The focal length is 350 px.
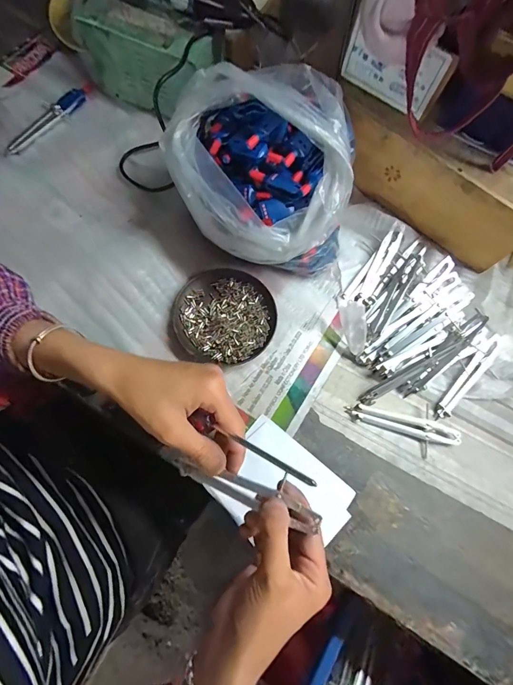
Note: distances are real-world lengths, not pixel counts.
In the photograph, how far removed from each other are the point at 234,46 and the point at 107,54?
0.166 m

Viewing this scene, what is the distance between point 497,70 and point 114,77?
45.8cm

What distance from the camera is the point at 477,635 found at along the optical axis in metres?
0.344

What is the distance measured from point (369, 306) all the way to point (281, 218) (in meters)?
0.159

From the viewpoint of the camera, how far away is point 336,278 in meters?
0.450

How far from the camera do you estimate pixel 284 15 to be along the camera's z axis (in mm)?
519

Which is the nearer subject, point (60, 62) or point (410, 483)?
point (410, 483)

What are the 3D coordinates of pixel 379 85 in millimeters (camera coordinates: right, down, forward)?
(139, -290, 398)

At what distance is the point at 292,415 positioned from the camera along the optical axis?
39.9 centimetres

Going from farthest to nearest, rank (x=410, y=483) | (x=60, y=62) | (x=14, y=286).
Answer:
(x=60, y=62) → (x=410, y=483) → (x=14, y=286)

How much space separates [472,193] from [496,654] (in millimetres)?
472

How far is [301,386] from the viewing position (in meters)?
0.410

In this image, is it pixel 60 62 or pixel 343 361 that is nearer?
pixel 343 361

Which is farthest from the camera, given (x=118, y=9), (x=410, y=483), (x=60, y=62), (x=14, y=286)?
(x=60, y=62)

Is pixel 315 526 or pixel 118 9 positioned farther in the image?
pixel 118 9

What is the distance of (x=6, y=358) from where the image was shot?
280 millimetres

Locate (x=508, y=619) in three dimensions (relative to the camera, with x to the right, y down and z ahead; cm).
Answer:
(25.1, 27.6, 35.1)

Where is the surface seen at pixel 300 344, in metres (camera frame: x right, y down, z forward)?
(0.053, 0.003, 0.423)

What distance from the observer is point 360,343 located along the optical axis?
16.46 inches

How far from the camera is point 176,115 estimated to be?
0.374 meters

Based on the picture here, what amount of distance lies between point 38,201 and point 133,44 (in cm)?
22.2

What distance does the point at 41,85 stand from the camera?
499 millimetres

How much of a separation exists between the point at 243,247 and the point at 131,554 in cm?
40.8
